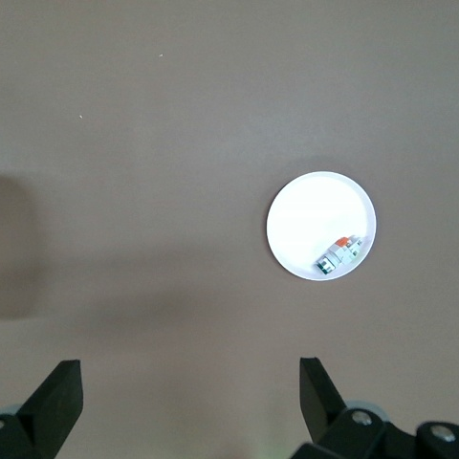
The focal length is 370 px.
> How much is the width of the white plate at <322, 207>? Give it in cm. Use a full sentence.
To fit around the white plate at <322, 207>, the fingers should spread 18.4 cm.
> The white plate at <322, 207> is how far from the camera? Give it in cm. Use a full sentence.
The white plate at <322, 207> lies at roughly 62.8 cm from the camera.
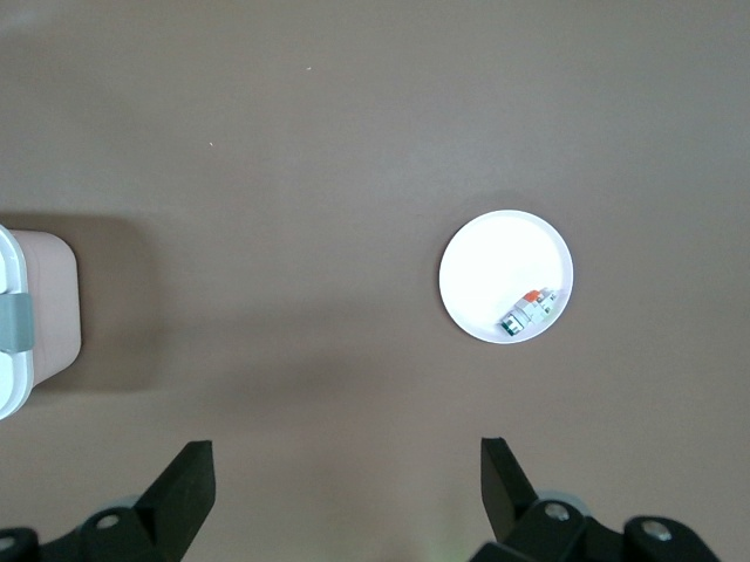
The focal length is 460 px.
> How much is the width of the small white plate? Give it in cm. Use a full sentence.
To fit around the small white plate, the fingers should spread 18.4 cm.
> The small white plate is how far from the camera? Give it in cm. Use a full sentence.
The small white plate lies at roughly 62.8 cm from the camera.
